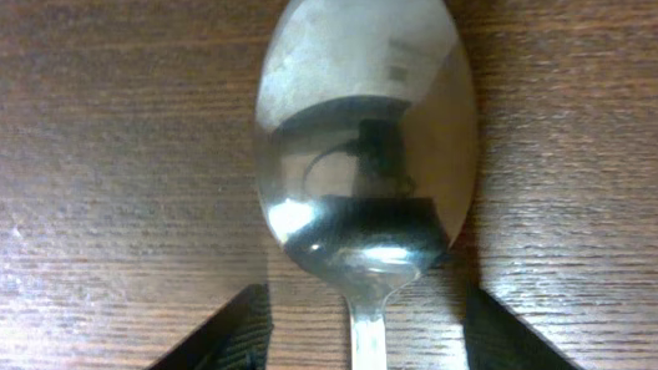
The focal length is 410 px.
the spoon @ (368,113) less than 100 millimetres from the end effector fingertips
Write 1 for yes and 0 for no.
1
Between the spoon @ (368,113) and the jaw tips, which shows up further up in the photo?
the spoon @ (368,113)
